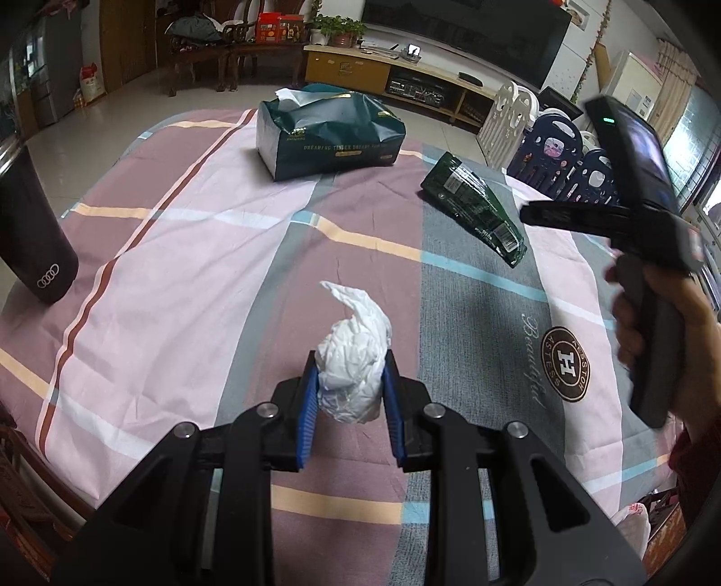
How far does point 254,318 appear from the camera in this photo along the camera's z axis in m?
0.182

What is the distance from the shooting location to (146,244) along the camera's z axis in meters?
0.197

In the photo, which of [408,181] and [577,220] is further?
[408,181]

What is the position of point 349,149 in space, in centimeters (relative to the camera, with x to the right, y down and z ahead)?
(0.0, -14.9, 26.9)

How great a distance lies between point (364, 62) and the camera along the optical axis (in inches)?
58.89

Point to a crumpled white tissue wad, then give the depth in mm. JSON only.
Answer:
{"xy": [353, 361], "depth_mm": 108}

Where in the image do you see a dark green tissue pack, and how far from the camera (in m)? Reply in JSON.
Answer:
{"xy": [329, 131], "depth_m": 0.246}

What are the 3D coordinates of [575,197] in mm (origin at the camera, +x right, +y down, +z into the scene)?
(1371, -560, 1185)

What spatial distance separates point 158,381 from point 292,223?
0.525 ft

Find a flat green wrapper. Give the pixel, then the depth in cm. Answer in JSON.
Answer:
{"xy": [478, 208], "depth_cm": 26.0}

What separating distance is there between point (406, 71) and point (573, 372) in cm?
218.1

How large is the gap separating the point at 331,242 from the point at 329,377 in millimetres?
148

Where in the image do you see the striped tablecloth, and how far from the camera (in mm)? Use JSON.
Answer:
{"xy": [189, 271], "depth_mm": 192}

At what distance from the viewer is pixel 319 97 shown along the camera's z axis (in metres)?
0.248

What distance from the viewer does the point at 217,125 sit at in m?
0.330

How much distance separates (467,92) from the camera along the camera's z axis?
1.590 m

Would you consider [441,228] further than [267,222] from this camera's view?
Yes

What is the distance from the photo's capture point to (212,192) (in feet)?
0.809

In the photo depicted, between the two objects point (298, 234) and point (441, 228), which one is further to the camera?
point (441, 228)

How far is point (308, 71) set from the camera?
1.606 metres

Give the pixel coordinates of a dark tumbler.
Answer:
(34, 235)

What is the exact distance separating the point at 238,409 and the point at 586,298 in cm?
40.4
